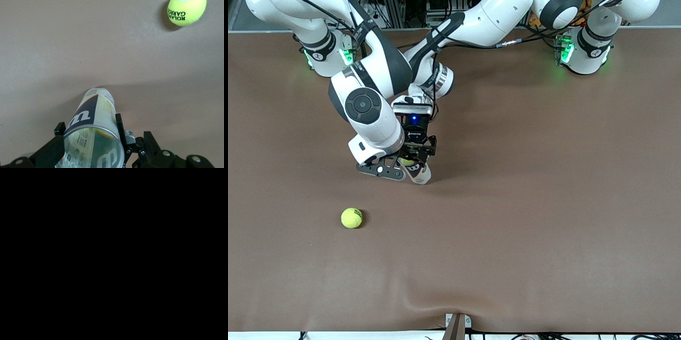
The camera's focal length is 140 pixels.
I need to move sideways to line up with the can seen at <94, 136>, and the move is 1.7 centimeters left.
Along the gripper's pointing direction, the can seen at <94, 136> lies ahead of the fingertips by 3.7 centimeters.
